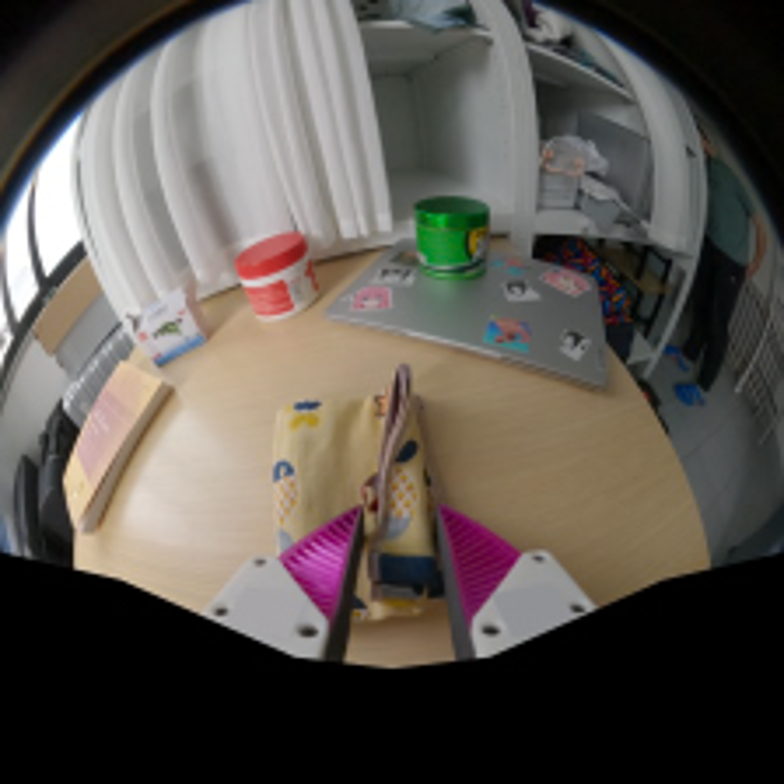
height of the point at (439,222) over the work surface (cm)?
Its height is 9 cm.
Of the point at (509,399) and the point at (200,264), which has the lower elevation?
The point at (509,399) is lower.
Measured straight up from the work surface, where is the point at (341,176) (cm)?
It's 15 cm up.
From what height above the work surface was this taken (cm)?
It's 21 cm up.
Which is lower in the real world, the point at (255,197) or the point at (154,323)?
It's the point at (154,323).
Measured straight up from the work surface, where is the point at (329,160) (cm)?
It's 17 cm up.
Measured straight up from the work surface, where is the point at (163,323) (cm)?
It's 6 cm up.
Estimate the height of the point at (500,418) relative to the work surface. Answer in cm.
Its height is 0 cm.
